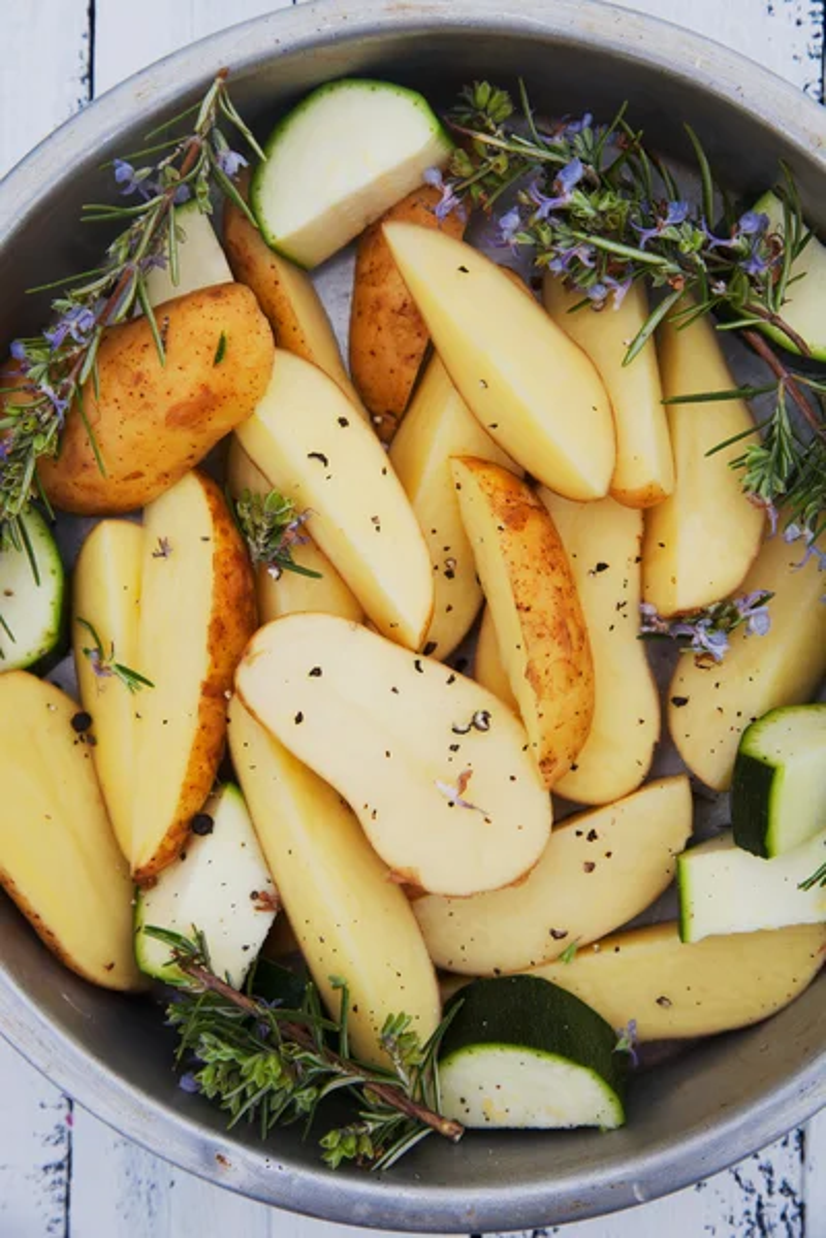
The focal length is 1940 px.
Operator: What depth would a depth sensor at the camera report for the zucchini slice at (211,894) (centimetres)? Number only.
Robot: 44.1
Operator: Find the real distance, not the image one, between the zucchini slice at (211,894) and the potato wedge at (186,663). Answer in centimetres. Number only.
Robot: 5.4
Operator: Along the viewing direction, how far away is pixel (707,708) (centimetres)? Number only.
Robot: 45.1
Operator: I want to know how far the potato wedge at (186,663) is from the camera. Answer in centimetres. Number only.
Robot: 43.4
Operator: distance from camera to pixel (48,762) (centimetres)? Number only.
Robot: 44.7
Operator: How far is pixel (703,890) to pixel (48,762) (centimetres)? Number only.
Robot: 15.3
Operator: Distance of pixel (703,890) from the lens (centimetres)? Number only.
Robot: 44.2
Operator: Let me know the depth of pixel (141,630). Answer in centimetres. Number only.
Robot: 44.2
